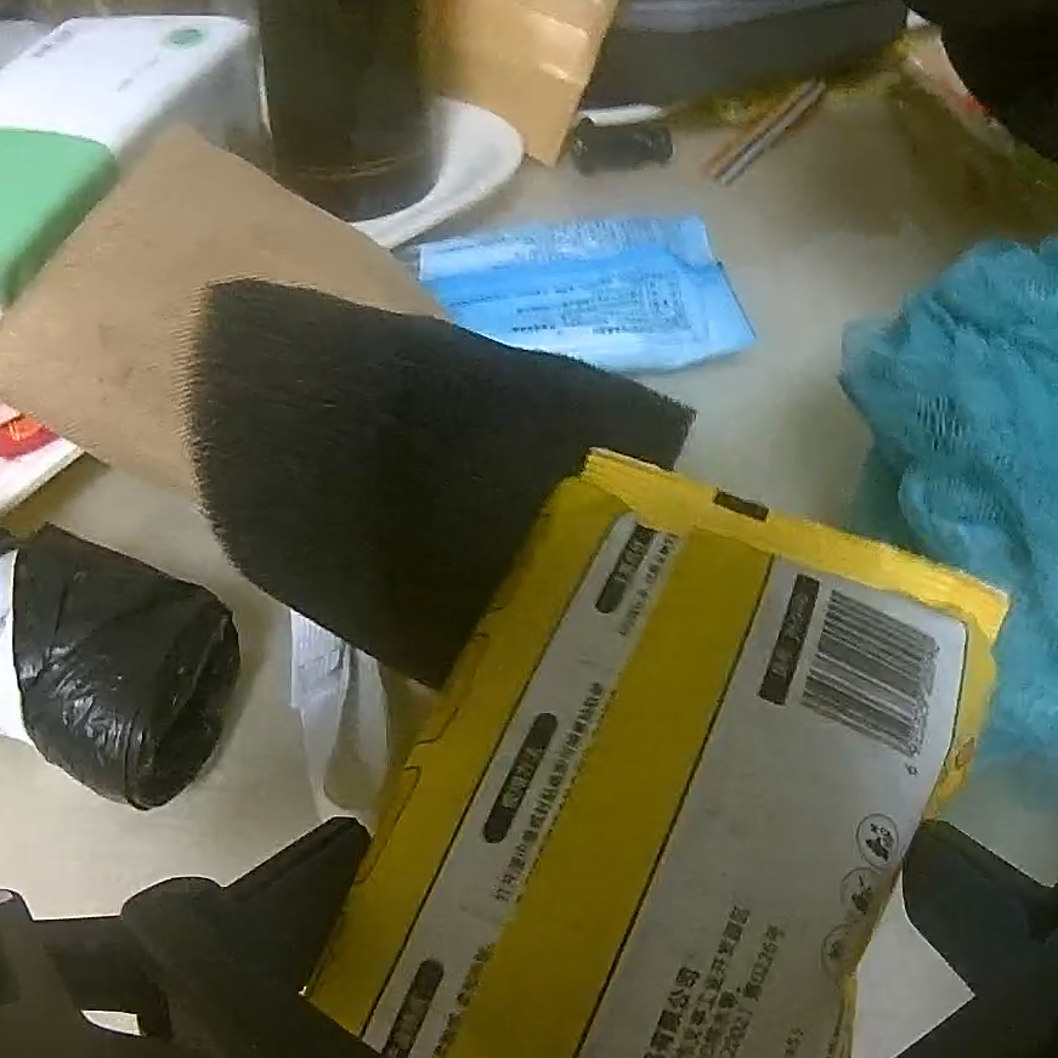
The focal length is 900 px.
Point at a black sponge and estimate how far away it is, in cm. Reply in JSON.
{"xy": [380, 458], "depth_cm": 13.6}
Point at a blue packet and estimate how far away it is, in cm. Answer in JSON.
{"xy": [644, 310], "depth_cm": 25.7}
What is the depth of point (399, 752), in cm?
18.4
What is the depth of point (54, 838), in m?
0.17
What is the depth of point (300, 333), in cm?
12.7
